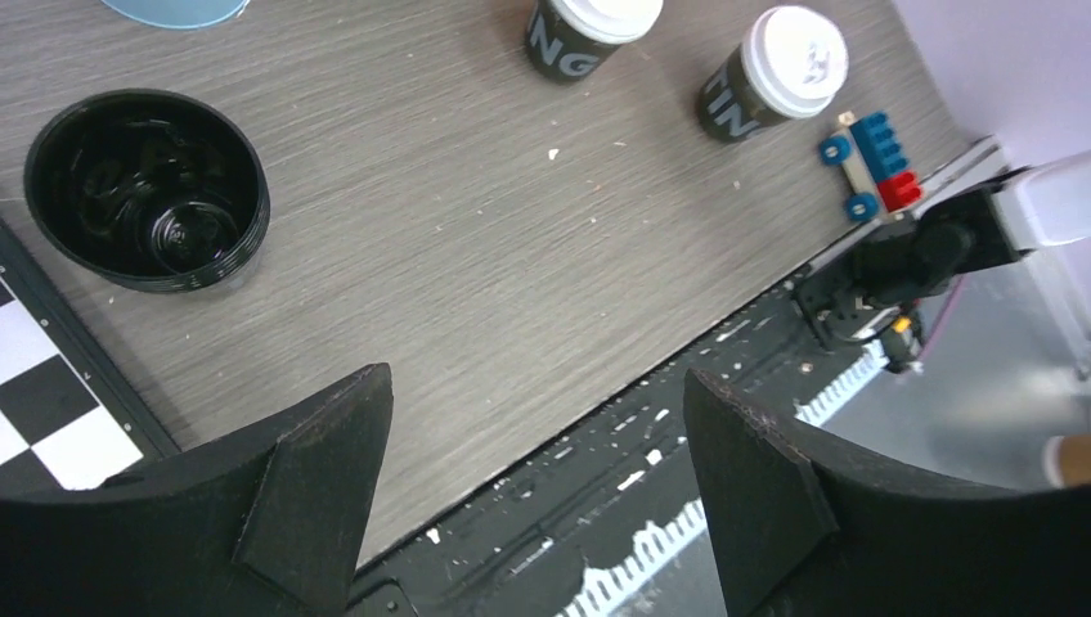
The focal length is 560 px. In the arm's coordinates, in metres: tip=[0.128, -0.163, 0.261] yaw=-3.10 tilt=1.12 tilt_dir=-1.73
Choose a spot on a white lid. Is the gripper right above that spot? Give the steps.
White lid: pixel (793, 45)
Where the gripper would land: (404, 408)
Offset right in the image ≈ 0.263 m
Offset up in the image ≈ 0.274 m
Image right, in the arm's axes = (cos(yaw), sin(yaw)) = (cos(-3.10), sin(-3.10)) = (-0.999, -0.042)
Image up, in the arm's axes = (-sin(yaw), cos(yaw)) = (0.042, -0.999)
Move = offset right × image right + offset up × image up = 0.263 × (-0.999, -0.042) + 0.274 × (0.042, -0.999) = (-0.251, -0.285) m
New position = tip + move = (0.128, -0.163) + (-0.251, -0.285) = (-0.123, -0.448) m
Distance to move = √((-0.251)² + (-0.285)²) = 0.380 m
Lined up (within 0.02 m)? 0.380 ≥ 0.02, so no
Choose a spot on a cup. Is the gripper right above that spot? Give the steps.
Cup: pixel (779, 80)
Where the gripper would land: (404, 408)
Offset right in the image ≈ 0.248 m
Offset up in the image ≈ 0.243 m
Image right, in the arm's axes = (cos(yaw), sin(yaw)) = (cos(-3.10), sin(-3.10)) = (-0.999, -0.042)
Image up, in the arm's axes = (-sin(yaw), cos(yaw)) = (0.042, -0.999)
Move = offset right × image right + offset up × image up = 0.248 × (-0.999, -0.042) + 0.243 × (0.042, -0.999) = (-0.238, -0.253) m
New position = tip + move = (0.128, -0.163) + (-0.238, -0.253) = (-0.110, -0.416) m
Distance to move = √((-0.238)² + (-0.253)²) = 0.347 m
Lined up (within 0.02 m)? 0.347 ≥ 0.02, so no
